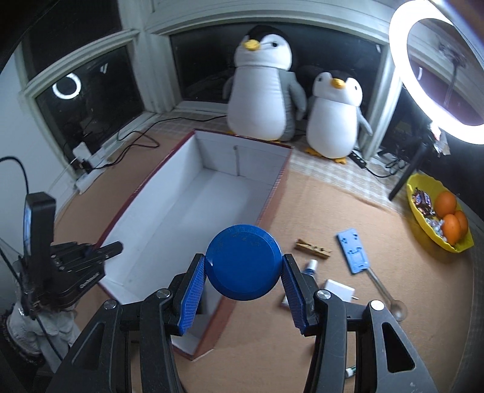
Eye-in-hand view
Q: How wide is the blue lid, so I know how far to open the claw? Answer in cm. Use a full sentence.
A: The blue lid is roughly 4.8 centimetres across.
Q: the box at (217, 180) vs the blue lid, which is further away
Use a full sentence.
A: Between the box at (217, 180) and the blue lid, the one lying at greater depth is the box.
